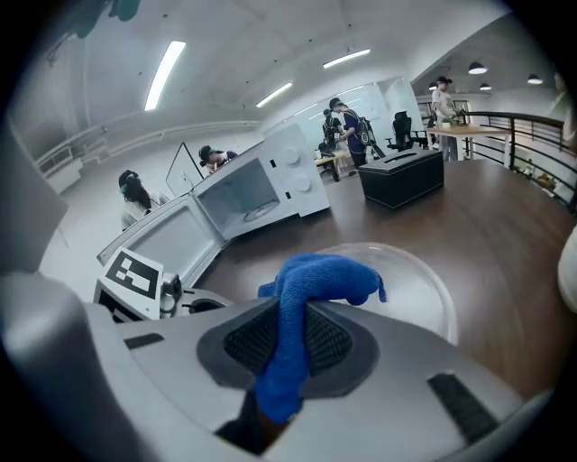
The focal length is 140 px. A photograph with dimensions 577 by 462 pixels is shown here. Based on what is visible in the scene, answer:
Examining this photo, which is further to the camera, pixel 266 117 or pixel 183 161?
pixel 266 117

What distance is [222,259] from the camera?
0.453 metres

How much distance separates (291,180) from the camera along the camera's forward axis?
0.362 metres

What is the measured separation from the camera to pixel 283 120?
13.166 feet

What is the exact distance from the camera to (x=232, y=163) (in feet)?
1.219

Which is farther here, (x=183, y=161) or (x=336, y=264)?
(x=183, y=161)

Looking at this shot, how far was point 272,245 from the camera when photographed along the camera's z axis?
14.96 inches

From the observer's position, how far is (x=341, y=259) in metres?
0.106

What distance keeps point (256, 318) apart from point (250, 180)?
64.3 centimetres

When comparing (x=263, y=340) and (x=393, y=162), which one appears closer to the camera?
(x=263, y=340)

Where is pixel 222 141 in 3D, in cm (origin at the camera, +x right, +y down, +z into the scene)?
(-209.7, -276.0, 349.9)

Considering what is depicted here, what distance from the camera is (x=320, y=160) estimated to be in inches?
86.78

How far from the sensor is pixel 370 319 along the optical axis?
62mm

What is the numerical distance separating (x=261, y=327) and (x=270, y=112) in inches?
229.97

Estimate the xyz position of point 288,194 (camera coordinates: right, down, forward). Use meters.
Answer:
(-0.007, -0.112, 0.414)

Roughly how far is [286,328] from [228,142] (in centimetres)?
501.0

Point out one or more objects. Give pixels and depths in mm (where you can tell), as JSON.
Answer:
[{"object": "cloth", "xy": [311, 288], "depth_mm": 94}, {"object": "plate", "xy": [424, 288]}]

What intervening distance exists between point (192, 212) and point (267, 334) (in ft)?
1.629
